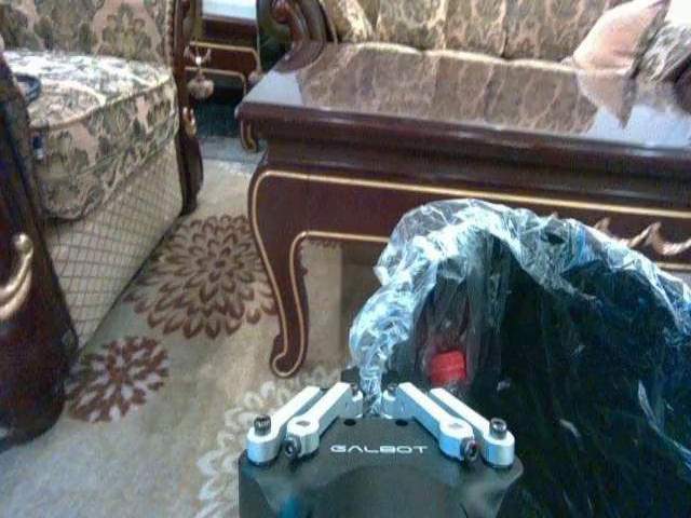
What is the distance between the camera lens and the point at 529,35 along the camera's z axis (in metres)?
2.157

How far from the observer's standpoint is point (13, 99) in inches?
22.55

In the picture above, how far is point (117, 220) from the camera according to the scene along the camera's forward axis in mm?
925

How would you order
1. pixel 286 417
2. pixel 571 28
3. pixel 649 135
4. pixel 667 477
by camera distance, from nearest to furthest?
pixel 286 417 < pixel 667 477 < pixel 649 135 < pixel 571 28

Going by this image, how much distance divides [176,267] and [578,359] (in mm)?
1192

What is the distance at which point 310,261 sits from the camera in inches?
49.60

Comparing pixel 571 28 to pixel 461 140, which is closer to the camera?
pixel 461 140

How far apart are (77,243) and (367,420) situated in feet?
2.920

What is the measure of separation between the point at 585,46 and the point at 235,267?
2.178 m

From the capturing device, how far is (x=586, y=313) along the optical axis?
0.216m

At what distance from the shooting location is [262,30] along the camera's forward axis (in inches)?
64.57

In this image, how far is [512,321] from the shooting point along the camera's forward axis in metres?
0.241

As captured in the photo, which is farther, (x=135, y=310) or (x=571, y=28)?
(x=571, y=28)

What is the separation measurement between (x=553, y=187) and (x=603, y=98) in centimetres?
44.0

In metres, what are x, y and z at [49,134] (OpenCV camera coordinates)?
(-0.576, -0.177, 0.664)

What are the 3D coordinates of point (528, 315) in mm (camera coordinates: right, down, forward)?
(119, 29, 233)

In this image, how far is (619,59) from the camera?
185.7 centimetres

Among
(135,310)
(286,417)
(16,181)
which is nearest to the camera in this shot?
(286,417)

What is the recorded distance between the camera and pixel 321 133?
64.2cm

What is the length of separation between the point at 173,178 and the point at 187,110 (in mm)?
198

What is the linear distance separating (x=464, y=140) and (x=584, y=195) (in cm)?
28.5

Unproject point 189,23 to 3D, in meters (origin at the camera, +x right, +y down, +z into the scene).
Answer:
(-0.575, -0.629, 1.245)

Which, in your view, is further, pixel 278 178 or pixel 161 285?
pixel 161 285
